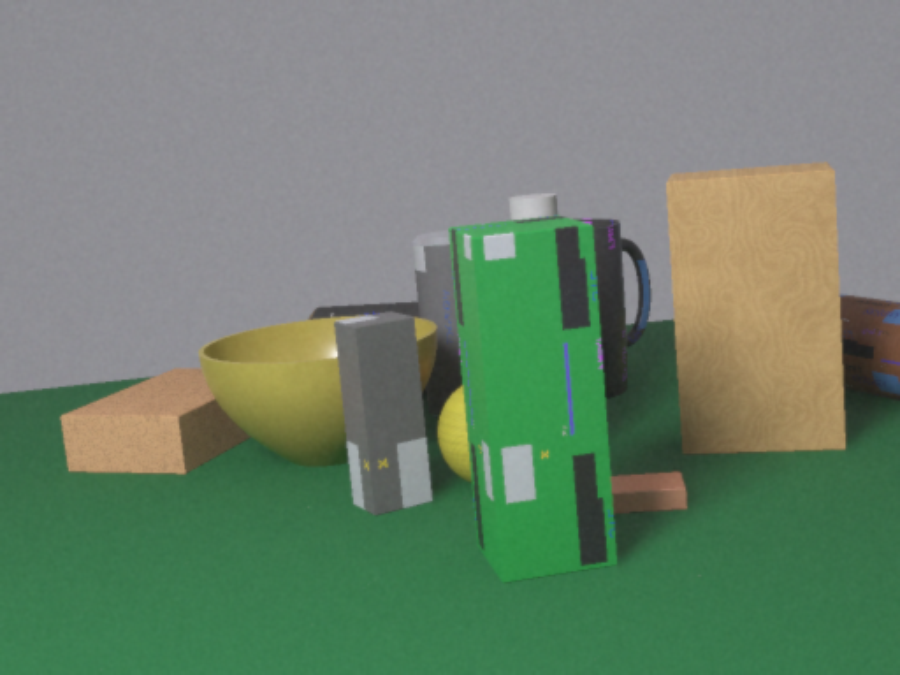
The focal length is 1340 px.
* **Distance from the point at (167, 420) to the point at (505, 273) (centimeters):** 35.4 centimetres
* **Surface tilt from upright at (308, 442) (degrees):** 42°
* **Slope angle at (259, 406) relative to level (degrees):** 66°
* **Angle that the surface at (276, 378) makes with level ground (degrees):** 83°
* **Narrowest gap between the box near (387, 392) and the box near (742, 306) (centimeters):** 16.4 centimetres
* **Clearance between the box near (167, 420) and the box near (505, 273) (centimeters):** 27.2 centimetres
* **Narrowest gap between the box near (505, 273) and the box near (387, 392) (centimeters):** 8.6 centimetres
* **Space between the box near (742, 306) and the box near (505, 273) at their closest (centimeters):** 14.5 centimetres
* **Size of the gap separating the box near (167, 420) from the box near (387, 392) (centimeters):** 15.6 centimetres
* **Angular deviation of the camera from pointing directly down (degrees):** 80°
